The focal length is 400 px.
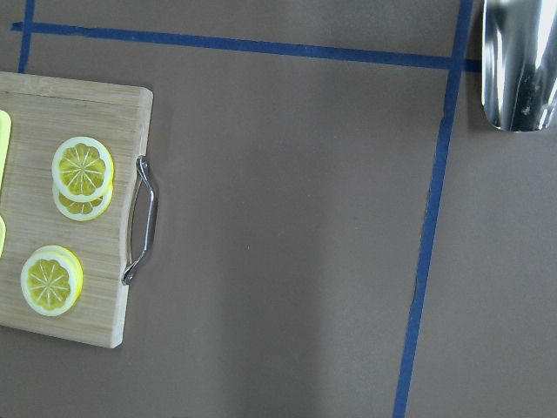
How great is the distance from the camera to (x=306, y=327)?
1.220 feet

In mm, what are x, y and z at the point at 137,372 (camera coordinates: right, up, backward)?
(-140, -163, -397)

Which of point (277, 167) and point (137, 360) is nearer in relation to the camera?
point (277, 167)

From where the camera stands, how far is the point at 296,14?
360 mm

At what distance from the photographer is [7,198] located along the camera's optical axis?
15.45 inches

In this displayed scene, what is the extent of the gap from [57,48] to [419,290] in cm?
41.2

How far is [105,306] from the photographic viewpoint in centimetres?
38.7

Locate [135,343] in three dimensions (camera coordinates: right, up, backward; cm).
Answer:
(-14.2, -13.4, -39.6)

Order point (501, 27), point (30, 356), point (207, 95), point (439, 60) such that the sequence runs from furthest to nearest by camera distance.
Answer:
point (30, 356), point (207, 95), point (439, 60), point (501, 27)

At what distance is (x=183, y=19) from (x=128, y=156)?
13.7 cm

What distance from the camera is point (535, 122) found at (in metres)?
0.327

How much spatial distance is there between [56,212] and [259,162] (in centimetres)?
20.2

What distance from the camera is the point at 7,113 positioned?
1.275ft

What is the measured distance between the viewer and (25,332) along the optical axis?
1.349ft

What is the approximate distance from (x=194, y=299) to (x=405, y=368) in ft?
0.668

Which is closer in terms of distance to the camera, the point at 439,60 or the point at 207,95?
the point at 439,60

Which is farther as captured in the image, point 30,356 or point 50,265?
point 30,356

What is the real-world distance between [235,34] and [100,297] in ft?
0.914

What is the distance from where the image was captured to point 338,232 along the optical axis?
36.4 cm

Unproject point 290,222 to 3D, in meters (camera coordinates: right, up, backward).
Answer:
(0.010, -0.014, -0.370)

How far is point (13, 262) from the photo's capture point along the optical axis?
15.57 inches

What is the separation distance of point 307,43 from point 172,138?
0.152m

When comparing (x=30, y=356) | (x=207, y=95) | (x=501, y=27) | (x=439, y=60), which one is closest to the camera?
(x=501, y=27)
